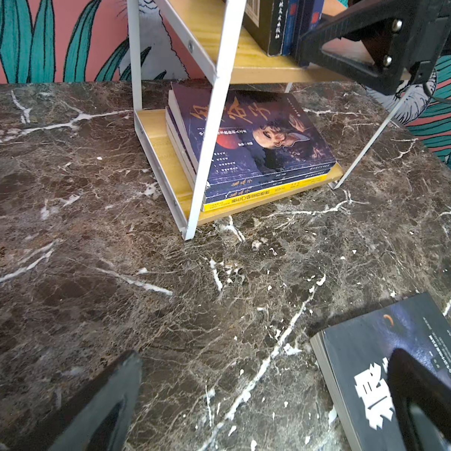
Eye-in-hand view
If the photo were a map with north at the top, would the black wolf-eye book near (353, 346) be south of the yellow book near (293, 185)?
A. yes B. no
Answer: A
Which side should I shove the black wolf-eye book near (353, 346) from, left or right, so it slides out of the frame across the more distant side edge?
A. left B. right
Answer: B
